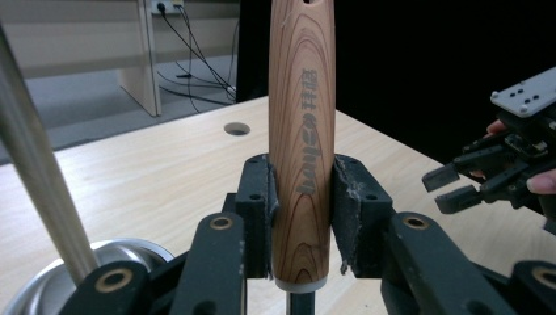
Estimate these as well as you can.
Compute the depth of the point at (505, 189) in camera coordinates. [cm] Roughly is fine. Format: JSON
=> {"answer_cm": 29}
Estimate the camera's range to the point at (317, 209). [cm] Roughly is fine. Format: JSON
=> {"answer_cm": 10}
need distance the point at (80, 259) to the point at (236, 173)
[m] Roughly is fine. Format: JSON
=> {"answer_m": 0.27}
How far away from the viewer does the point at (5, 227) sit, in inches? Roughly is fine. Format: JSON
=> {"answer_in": 12}
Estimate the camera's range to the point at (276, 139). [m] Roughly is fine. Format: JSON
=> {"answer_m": 0.10}
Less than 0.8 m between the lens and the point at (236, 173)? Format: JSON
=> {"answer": true}
